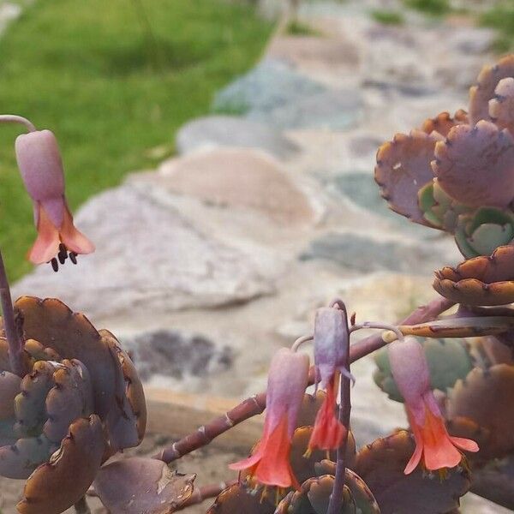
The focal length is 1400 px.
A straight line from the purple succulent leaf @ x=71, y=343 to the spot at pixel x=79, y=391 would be 0.8 in long.
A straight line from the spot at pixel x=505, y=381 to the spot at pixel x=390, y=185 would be 2.8 in long.
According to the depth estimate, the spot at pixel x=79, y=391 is 14.6 in from the camera.
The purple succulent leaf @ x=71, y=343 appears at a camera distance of 15.3 in.
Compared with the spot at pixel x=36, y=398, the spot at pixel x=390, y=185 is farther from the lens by 2.3 in.
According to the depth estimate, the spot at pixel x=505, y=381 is 17.2 in from the camera.
